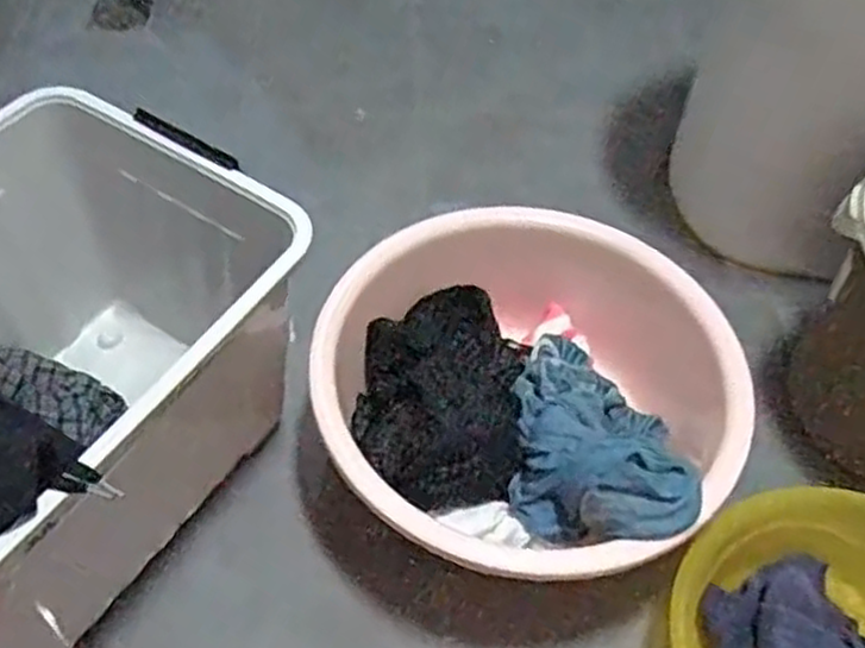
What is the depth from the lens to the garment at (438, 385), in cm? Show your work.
Edge pixels: (439, 289), (438, 514)
Real size parallel to the image plane ≈ 21.9 cm
Size in pixels = √((439 − 438)² + (514 − 289)²) = 225 px
Focal length ≈ 870 px
Depth = focal length × real size ÷ size in pixels = 870 × 21.9 ÷ 225 = 84.7 cm
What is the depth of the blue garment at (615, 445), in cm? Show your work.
Edge pixels: (566, 338), (566, 546)
Real size parallel to the image plane ≈ 18.9 cm
Size in pixels = 546 − 338 = 208 px
Depth = focal length × real size ÷ size in pixels = 870 × 18.9 ÷ 208 = 79.1 cm
